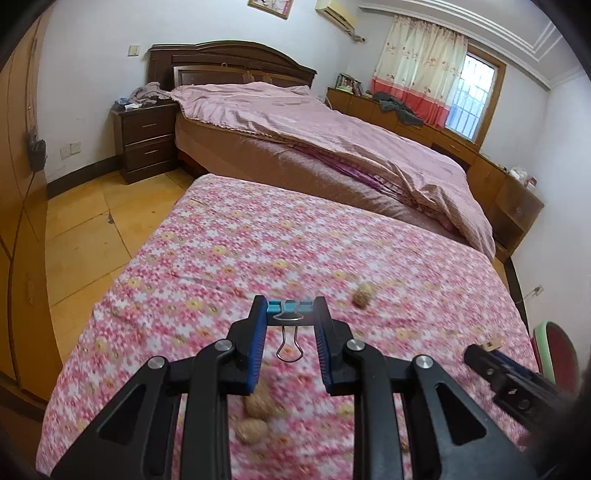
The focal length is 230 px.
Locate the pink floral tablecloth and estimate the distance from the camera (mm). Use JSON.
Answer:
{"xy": [222, 251], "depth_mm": 216}

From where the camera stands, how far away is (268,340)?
15.6 cm

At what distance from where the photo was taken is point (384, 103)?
8.012 feet

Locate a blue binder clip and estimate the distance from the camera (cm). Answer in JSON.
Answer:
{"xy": [289, 307], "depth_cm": 11.5}

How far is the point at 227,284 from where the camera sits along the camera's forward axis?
18.8 centimetres

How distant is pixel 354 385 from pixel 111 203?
1.52 m

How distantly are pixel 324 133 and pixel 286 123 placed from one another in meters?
0.20

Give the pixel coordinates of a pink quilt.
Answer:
[314, 126]

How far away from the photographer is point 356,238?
28.2cm

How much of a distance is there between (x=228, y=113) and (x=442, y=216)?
3.813ft

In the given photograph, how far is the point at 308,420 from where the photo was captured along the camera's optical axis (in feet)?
0.38

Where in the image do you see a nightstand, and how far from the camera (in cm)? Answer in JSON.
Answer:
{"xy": [148, 140], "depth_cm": 115.4}

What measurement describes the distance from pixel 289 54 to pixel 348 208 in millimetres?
2639

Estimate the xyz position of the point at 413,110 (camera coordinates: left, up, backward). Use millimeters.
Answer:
(-1688, 1865, -2449)

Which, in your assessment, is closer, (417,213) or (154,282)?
(154,282)

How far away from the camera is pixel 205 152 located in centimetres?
114.7

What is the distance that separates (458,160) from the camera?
2167 millimetres

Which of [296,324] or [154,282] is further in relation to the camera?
[154,282]

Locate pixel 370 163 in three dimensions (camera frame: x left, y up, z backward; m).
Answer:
(-0.280, 0.290, -0.750)

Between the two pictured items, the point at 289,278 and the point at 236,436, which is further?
the point at 289,278

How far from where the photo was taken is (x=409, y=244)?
0.30 metres
